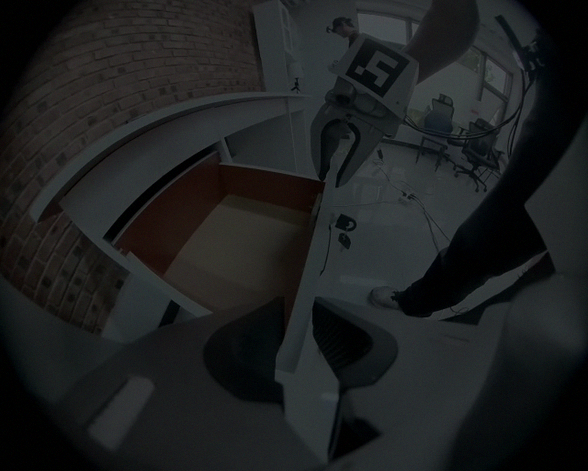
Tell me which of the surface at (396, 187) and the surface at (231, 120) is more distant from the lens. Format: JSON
{"result": "surface at (396, 187)"}

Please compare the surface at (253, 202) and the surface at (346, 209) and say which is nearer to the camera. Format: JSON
{"result": "surface at (253, 202)"}

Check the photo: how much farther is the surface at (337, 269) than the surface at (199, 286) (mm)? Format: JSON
{"result_mm": 481}

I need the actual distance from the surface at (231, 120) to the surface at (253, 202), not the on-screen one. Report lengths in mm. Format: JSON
{"result_mm": 230}

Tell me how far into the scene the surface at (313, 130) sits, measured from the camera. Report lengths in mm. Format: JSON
{"result_mm": 180}

